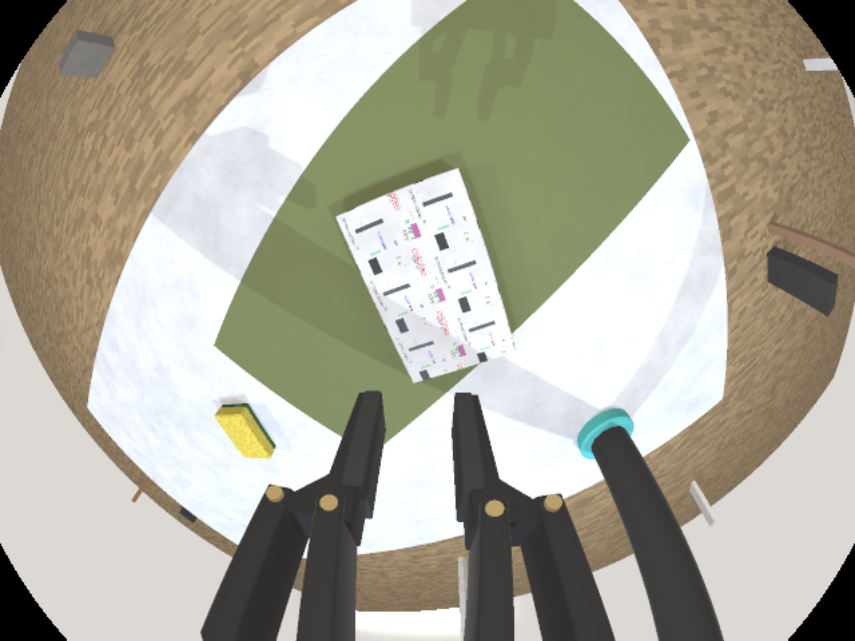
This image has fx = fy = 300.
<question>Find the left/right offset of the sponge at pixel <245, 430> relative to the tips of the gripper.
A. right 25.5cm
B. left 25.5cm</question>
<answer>B. left 25.5cm</answer>
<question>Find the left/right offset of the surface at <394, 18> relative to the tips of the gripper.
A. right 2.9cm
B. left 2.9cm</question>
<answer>B. left 2.9cm</answer>
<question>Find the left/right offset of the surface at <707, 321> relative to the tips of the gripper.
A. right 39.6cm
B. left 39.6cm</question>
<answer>A. right 39.6cm</answer>
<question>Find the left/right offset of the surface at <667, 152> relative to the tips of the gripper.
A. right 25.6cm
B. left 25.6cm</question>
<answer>A. right 25.6cm</answer>
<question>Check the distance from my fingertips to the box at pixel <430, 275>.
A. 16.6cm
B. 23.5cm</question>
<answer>A. 16.6cm</answer>
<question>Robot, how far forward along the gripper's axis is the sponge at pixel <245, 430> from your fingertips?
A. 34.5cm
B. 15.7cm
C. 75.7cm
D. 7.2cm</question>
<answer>B. 15.7cm</answer>
